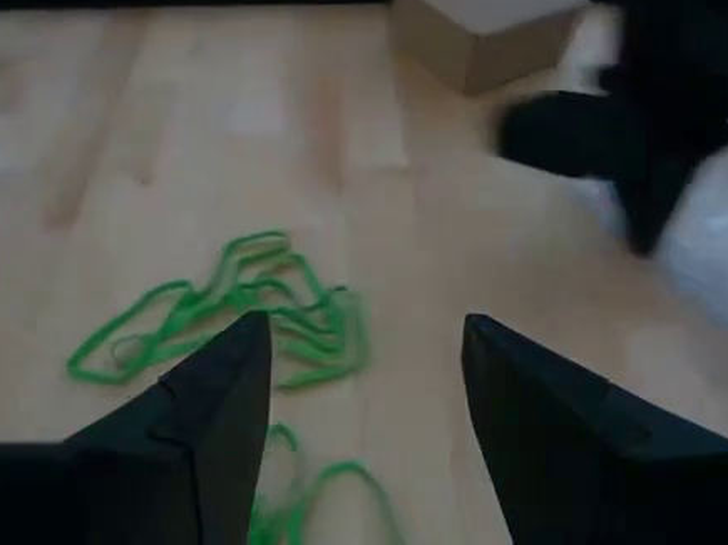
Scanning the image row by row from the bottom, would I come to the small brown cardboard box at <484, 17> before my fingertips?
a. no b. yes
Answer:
a
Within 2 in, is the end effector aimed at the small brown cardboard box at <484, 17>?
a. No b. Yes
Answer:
a
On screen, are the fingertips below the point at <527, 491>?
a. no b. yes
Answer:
a
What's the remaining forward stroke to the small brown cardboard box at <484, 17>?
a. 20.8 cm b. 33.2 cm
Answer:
b
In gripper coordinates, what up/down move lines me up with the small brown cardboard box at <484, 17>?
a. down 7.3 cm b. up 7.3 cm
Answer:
b
